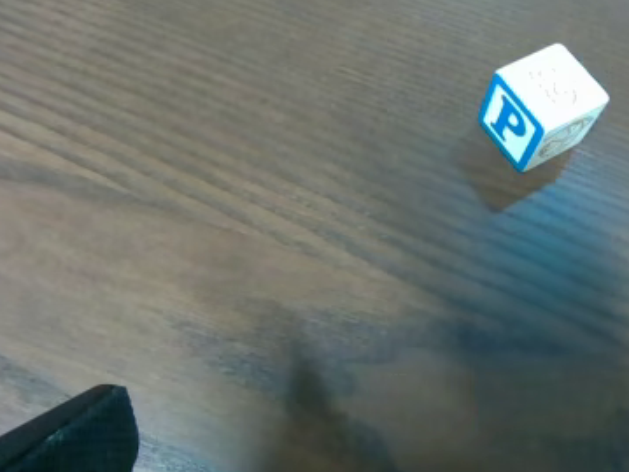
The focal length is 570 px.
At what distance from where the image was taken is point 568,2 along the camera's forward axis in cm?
24.3

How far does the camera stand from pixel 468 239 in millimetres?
196

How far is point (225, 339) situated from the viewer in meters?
0.18

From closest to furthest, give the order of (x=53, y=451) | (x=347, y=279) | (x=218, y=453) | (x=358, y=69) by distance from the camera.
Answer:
1. (x=53, y=451)
2. (x=218, y=453)
3. (x=347, y=279)
4. (x=358, y=69)

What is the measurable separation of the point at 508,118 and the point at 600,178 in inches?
1.78

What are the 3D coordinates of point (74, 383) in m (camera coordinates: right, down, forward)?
(-0.071, 0.044, 0.182)

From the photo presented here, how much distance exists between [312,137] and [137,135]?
0.06 meters

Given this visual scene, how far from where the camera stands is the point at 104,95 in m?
0.23

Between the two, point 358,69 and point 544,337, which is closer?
point 544,337

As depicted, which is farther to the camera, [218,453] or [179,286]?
[179,286]

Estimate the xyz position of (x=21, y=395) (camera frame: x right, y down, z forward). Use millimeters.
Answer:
(-85, 47, 181)

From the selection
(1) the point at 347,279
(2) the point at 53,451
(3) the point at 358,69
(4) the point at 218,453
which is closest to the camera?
(2) the point at 53,451

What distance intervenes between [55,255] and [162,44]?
94 millimetres

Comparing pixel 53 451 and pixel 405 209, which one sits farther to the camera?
pixel 405 209

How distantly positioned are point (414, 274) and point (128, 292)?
0.09 meters

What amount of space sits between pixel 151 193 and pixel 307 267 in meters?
0.06

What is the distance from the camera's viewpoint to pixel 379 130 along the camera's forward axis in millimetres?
216

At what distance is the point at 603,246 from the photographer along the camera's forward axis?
19.3 cm

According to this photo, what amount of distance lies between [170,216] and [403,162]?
0.09m

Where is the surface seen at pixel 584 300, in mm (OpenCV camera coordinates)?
(92, 22, 185)

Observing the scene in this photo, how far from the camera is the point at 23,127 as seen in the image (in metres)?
0.22

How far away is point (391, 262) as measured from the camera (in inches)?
7.63

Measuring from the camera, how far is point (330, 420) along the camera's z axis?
0.570 ft
